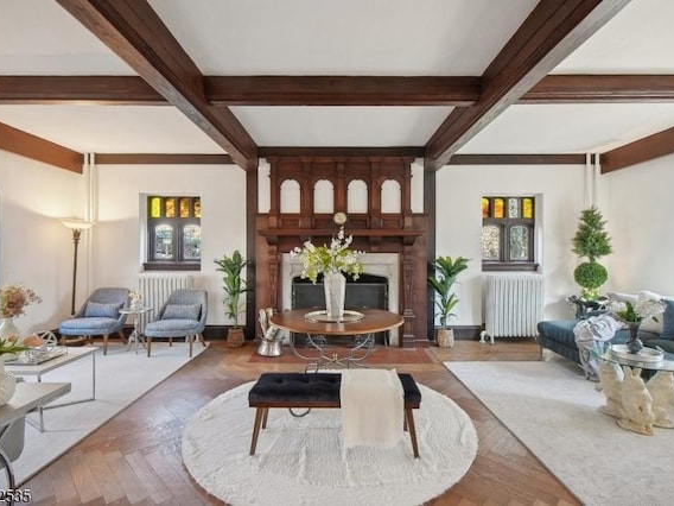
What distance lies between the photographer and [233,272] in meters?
5.04

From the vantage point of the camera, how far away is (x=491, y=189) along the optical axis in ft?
17.4

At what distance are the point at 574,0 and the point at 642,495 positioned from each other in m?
2.73

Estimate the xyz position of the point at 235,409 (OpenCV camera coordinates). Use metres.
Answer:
(-0.87, 1.34, 2.95)

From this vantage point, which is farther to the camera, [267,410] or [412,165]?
[412,165]

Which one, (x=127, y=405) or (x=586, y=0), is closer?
(x=586, y=0)

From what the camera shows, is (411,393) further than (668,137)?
No

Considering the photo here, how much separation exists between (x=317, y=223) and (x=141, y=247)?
2854 millimetres

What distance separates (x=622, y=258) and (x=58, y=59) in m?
7.01

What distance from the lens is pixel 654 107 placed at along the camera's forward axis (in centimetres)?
357

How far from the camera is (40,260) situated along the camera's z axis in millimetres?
4847

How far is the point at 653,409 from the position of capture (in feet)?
8.63

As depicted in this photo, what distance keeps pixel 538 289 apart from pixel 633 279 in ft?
4.13

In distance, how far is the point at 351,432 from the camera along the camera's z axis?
211cm

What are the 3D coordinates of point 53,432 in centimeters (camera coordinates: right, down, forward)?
(-210, 134, 260)

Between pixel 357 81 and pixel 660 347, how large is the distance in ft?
12.8

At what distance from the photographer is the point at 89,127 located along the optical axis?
4309 millimetres

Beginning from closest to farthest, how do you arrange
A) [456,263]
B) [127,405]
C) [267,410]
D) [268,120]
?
[267,410]
[127,405]
[268,120]
[456,263]

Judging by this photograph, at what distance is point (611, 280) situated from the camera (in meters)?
5.16

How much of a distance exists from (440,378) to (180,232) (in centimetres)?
450

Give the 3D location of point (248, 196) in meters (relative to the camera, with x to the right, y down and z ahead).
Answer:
(-1.36, -0.87, 5.32)

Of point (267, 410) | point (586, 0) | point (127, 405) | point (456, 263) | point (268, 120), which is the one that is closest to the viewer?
point (586, 0)

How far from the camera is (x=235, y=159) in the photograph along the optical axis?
457 cm
